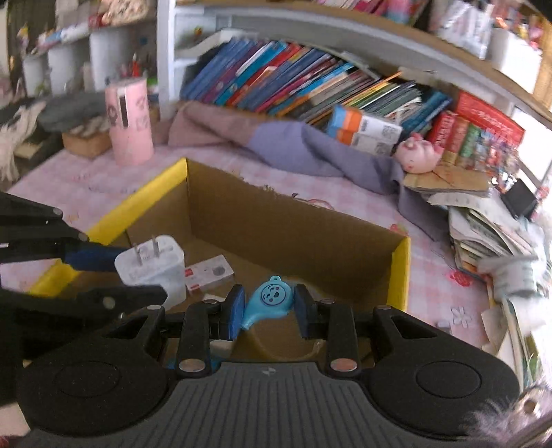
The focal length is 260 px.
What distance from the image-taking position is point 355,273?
248 mm

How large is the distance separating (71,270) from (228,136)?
0.398m

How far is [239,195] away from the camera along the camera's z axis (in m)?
0.255

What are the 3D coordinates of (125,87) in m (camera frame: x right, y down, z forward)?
(-0.242, -0.242, 0.341)

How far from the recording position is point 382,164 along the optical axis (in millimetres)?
471

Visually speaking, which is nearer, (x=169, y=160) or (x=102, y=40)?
(x=169, y=160)

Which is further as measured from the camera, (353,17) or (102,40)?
(102,40)

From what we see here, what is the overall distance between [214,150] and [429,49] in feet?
1.727

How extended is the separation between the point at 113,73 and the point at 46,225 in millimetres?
957

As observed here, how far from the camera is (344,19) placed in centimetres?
38.2

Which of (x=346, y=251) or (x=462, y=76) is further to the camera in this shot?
(x=462, y=76)

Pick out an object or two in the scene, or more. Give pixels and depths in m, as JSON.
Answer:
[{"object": "small white-red packet", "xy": [209, 272], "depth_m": 0.279}, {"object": "charger", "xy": [154, 265], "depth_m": 0.145}, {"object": "pink pig toy", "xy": [417, 155], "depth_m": 0.421}, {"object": "purple-pink cloth", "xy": [311, 148], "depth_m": 0.483}, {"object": "small blue smiley-face toy", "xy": [271, 302], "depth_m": 0.130}]

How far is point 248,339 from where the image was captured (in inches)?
8.18

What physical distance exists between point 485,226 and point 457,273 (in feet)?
0.303

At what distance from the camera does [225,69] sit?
1.788 ft

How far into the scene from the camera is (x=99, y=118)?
523mm

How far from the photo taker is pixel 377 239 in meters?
0.216

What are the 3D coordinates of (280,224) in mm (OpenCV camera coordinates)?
(13, -5, 254)
